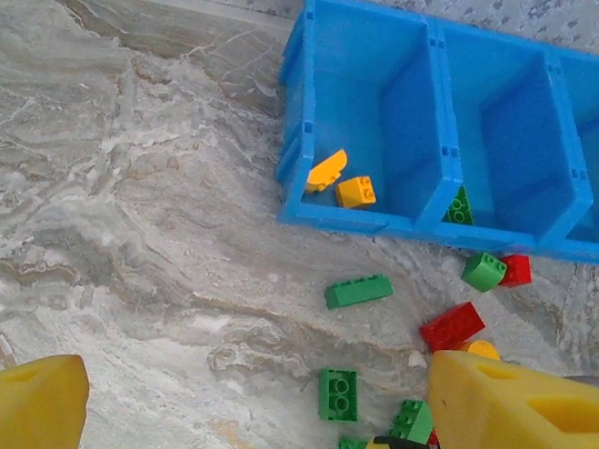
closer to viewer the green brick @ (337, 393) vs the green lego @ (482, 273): the green brick
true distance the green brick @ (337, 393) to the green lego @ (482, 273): 8.8 inches
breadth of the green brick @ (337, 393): 1.4 inches
